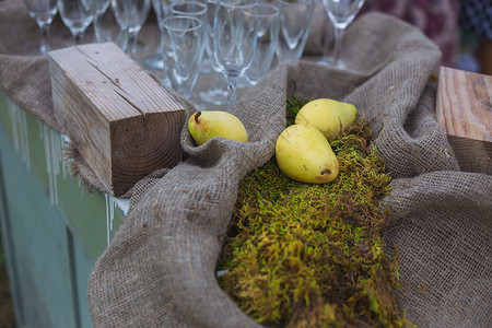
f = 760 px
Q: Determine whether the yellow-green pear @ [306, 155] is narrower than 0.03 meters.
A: nope
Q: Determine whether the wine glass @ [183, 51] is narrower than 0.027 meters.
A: nope
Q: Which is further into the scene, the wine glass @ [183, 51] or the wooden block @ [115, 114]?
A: The wine glass lies farther out.
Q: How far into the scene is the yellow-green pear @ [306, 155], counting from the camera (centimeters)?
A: Approximately 94 centimeters.
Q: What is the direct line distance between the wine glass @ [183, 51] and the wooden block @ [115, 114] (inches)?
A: They're about 8 inches apart.
